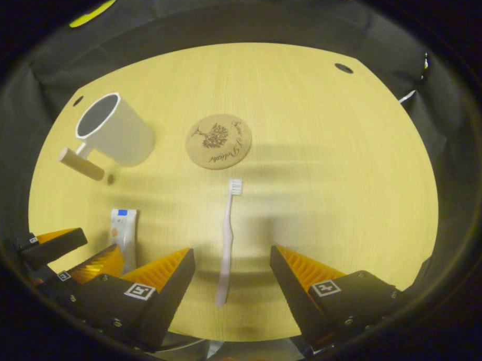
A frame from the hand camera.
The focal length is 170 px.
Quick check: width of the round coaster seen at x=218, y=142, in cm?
8.9 centimeters

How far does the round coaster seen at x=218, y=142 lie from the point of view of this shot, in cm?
21.6 centimeters

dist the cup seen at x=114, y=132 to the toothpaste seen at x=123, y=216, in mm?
119 millimeters

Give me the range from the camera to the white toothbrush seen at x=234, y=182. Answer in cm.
20.0 centimeters

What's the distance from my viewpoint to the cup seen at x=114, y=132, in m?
0.144 meters

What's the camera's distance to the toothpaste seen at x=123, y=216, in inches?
7.1 inches

